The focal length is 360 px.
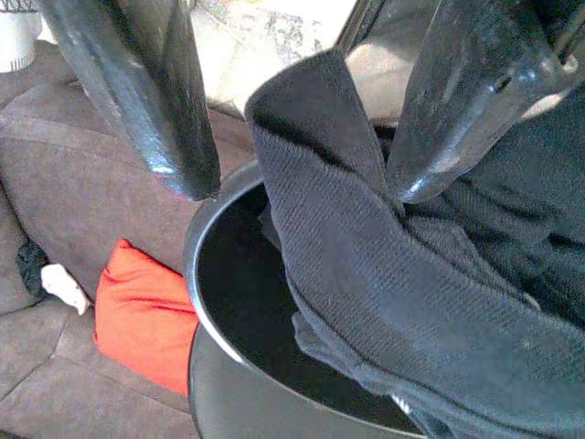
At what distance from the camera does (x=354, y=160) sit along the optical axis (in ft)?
0.364

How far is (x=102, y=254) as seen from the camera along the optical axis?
735 mm

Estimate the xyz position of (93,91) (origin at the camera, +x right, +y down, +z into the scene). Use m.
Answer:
(-0.034, -0.022, 0.062)

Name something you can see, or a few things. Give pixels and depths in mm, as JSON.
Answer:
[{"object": "black tub", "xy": [210, 303], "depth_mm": 257}, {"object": "dark clothes", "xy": [366, 275], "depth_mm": 123}]

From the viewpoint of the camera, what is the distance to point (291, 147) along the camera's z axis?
112 mm

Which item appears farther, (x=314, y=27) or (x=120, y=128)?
(x=314, y=27)

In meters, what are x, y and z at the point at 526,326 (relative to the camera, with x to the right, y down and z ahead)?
(0.069, 0.030, 0.109)

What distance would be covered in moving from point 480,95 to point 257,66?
34.18 inches

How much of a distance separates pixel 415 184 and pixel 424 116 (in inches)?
0.81

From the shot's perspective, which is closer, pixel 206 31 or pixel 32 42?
pixel 32 42

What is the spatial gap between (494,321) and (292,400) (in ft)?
0.936

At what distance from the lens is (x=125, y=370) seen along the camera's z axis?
0.886 meters

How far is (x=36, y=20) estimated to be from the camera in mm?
548

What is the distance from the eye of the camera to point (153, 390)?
88.0 centimetres

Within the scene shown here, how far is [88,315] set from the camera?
912mm

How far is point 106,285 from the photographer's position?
0.678 m

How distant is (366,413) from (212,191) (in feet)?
0.908

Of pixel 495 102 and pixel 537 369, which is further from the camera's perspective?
pixel 537 369
